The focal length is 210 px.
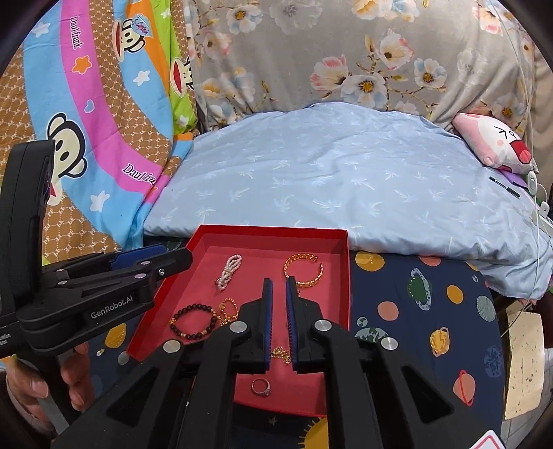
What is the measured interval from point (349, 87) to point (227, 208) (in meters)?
0.827

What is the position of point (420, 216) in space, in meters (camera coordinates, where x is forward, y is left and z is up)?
(0.319, -0.253, 0.028)

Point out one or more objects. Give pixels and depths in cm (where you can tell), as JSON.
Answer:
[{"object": "gold cuff bangle", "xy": [305, 270]}, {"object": "ring", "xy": [261, 386]}, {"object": "dark bead bracelet", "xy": [194, 321]}, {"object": "pearl bracelet", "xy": [228, 266]}, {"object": "red tray", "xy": [347, 275], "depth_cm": 24.3}, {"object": "gold chain", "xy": [228, 311]}]

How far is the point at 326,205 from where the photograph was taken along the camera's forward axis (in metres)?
0.368

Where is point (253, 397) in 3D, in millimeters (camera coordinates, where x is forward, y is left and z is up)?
(180, 26, -179)

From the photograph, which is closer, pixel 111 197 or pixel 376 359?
pixel 376 359

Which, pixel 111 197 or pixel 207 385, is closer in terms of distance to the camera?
pixel 207 385

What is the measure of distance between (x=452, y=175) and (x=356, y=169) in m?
0.297

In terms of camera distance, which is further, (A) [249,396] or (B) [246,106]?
(B) [246,106]

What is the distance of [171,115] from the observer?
1.966 ft

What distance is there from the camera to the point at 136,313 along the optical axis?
84 mm

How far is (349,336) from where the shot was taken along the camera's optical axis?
7.0 centimetres

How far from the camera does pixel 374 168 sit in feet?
1.527

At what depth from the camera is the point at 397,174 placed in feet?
1.434

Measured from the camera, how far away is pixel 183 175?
0.543 m

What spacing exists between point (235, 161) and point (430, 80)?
930 millimetres

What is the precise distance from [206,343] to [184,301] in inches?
10.10

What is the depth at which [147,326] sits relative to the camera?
0.721 feet
